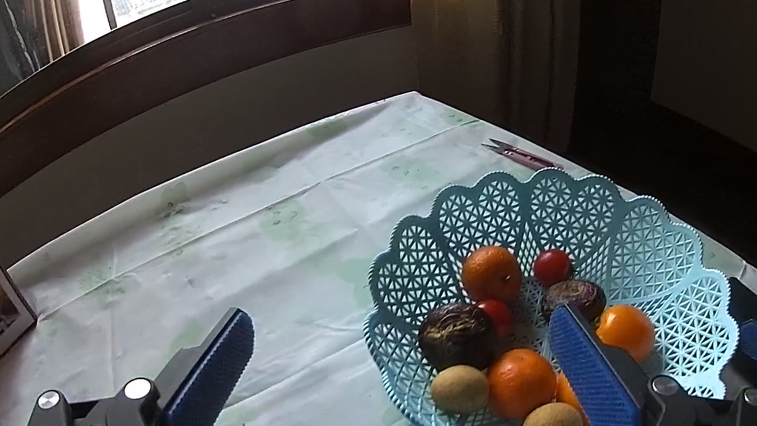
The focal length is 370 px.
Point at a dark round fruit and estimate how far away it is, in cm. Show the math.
Pixel: (456, 334)
Edges: (417, 337), (496, 336)
Span in the image = sqrt((496 - 417)^2 + (337 - 336)^2) = 79 px
Actual span ≈ 4.0 cm
Distance = focal length * actual span / span in the image = 370 * 4.0 / 79 = 18.7 cm
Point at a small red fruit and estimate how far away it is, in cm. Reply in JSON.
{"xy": [552, 267], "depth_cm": 22.7}
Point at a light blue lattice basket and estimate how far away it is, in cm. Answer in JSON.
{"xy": [622, 245], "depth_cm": 22.8}
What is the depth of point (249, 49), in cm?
62.2
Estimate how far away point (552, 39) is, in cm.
84.1
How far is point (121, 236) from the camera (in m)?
0.333
